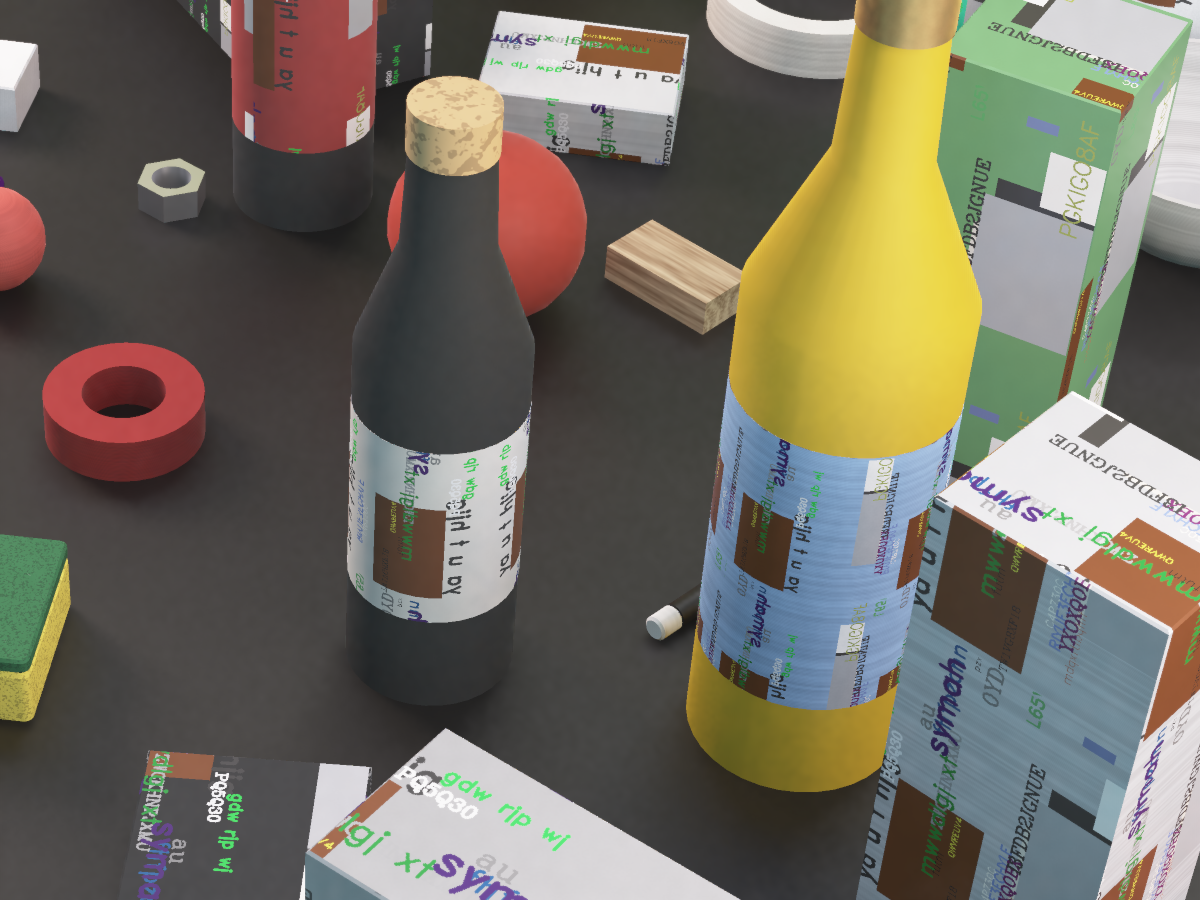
Query: Please determine whether the nut at (171, 190) is closer to the camera than the spot at (1124, 18). (yes/no)
Result: No
Query: How far is it from the spot at (850, 481) over to the spot at (1183, 442) (centimeters)? Reply in plain English.
Result: I'd say 29.8 cm.
Query: depth from camera for the bottle at (837, 428)
Use centimeters. Reply in plain English.
Result: 88.5 cm.
Query: What depth does the camera see the box at (588, 85) at (centimeters)? Reply in plain English.
Result: Somewhere near 127.2 cm.
Query: Is the spot at (1169, 164) nearer the camera than the spot at (850, 481), or is it the reverse? Reply in plain English.
Result: Looks like the spot at (850, 481).
Query: Give me the depth of the spot at (322, 781). Use centimeters. Reply in plain English.
Result: Estimated at 93.7 cm.
